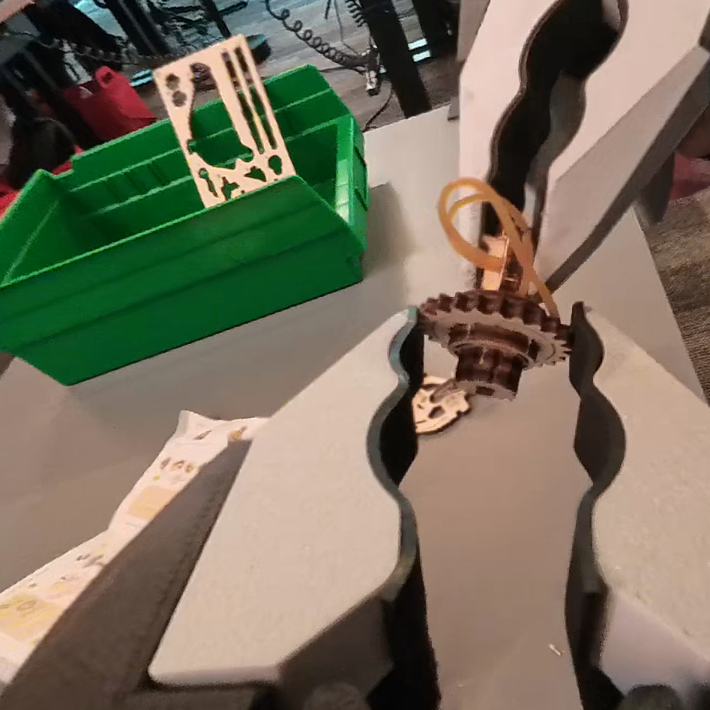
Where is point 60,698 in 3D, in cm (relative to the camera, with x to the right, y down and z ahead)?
(-2.7, 3.4, 6.7)

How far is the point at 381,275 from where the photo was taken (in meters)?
0.49

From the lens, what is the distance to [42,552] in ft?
1.44

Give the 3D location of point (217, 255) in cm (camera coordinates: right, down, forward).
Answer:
(-8.7, -7.0, 46.6)

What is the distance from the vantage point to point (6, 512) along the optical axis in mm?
486

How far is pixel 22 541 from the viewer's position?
455 mm

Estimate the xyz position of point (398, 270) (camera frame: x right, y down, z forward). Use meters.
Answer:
(0.041, -0.067, 0.482)

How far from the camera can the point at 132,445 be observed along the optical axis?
1.560 feet

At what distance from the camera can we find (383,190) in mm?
581

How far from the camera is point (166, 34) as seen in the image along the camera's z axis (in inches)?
176.28

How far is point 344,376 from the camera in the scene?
0.11m

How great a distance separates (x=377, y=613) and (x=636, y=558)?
0.03 meters

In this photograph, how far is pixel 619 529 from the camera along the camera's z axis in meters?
0.07

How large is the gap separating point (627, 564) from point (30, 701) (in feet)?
0.21
